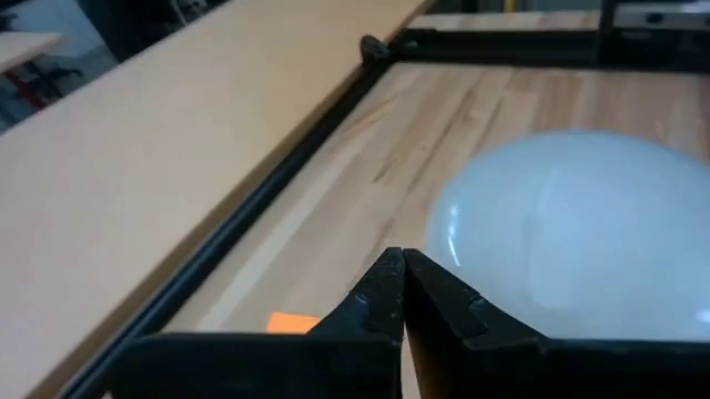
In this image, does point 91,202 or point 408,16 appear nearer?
point 91,202

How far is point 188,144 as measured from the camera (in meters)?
0.541

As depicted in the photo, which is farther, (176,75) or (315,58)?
(176,75)

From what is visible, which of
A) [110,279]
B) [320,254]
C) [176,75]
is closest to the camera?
[320,254]

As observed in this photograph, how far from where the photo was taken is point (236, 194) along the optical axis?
1.411 ft

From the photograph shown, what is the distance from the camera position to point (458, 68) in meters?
0.511

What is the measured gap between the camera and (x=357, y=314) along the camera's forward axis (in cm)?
6.5

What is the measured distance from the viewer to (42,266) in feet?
1.378

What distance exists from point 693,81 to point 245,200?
496 mm

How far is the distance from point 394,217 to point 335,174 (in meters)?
0.099

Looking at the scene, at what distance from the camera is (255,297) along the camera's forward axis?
31.9 cm

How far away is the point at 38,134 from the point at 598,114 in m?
0.957

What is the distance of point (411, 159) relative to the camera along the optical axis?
1.310 feet

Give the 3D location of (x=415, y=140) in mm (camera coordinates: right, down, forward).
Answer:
(67, -75, 421)

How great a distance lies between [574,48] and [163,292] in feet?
1.794

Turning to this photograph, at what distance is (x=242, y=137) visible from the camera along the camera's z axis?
517 mm

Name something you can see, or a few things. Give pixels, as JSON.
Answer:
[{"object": "globe", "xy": [577, 239]}]

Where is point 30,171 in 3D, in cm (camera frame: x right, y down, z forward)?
(-55.5, -5.6, 60.3)
